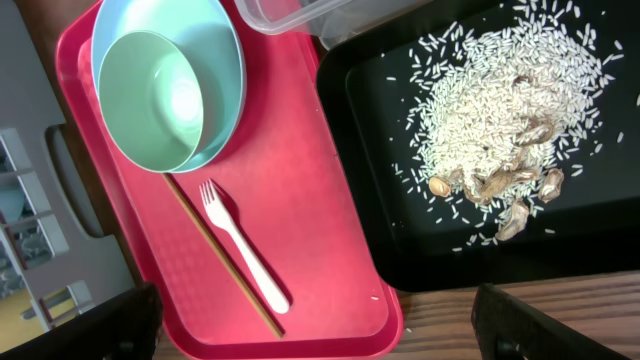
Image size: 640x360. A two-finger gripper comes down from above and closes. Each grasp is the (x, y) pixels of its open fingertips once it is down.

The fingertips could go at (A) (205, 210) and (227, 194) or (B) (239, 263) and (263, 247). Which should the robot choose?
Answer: B

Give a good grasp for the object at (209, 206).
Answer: [[236, 255], [258, 242]]

